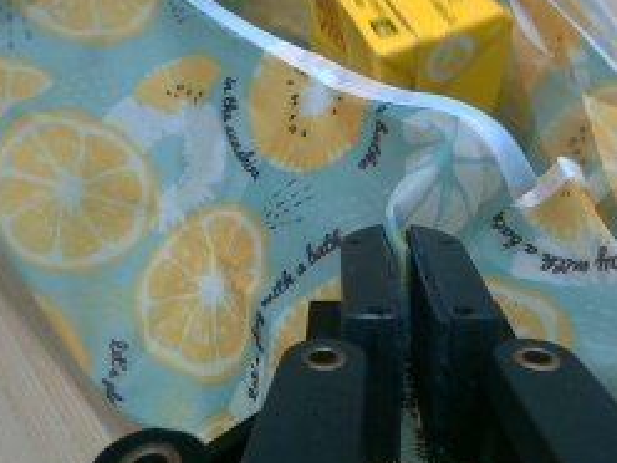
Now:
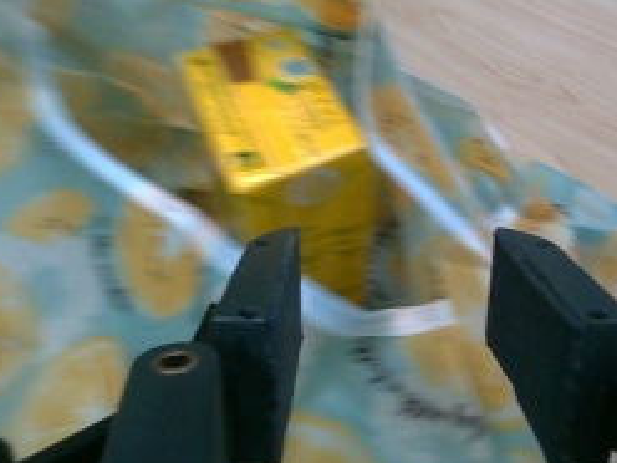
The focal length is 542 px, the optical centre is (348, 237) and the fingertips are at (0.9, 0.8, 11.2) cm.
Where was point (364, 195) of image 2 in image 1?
[491, 71]
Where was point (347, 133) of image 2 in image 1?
[480, 3]
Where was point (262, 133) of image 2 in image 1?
[394, 4]
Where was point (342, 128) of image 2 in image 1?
out of view
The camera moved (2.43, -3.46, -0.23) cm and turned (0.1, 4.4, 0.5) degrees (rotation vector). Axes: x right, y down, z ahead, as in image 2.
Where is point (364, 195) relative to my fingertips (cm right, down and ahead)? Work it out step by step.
Match in image 1: (491, 71)
Lens distortion: small
Corrected for the turn = (491, 71) rotated by (-0.1, -4.4, -0.5) degrees = (446, 74)
Parallax in y = 74 - 195 = -121 px
Pixels from centre = 74 - 237 = -163 px
Depth = (focal length × move down - pixels from centre × move ahead) / parallax = (542 × (-3.46) - (-163) × (-0.23)) / (-121) = (-1875.32 - 37.49) / (-121) = -1912.81 / (-121) = 15.8 cm
Right of the camera = (x - centre x) × depth / focal length = (364 - 348) × 15.8 / 542 = 0.5 cm
Down from the camera = (y - centre y) × depth / focal length = (195 - 237) × 15.8 / 542 = -1.2 cm
Offset = (right, down, depth) - fingertips = (0.5, -1.2, 15.8) - (0.9, 0.8, 11.2) = (-0.4, -2.0, 4.6) cm
Would closing now pinch that exact spot? no
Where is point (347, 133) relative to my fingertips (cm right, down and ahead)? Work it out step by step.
Match in image 1: (480, 3)
Lens distortion: small
Corrected for the turn = (480, 3) rotated by (-0.1, -4.4, -0.5) degrees = (435, 7)
Parallax in y = 7 - 133 = -126 px
Pixels from centre = 7 - 237 = -230 px
Depth = (focal length × move down - pixels from centre × move ahead) / parallax = (542 × (-3.46) - (-230) × (-0.23)) / (-126) = (-1875.32 - 52.9) / (-126) = -1928.22 / (-126) = 15.3 cm
Right of the camera = (x - centre x) × depth / focal length = (347 - 348) × 15.3 / 542 = 0.0 cm
Down from the camera = (y - centre y) × depth / focal length = (133 - 237) × 15.3 / 542 = -2.9 cm
Offset = (right, down, depth) - fingertips = (0.0, -2.9, 15.3) - (0.9, 0.8, 11.2) = (-0.9, -3.7, 4.1) cm
Would closing now pinch that exact spot? no
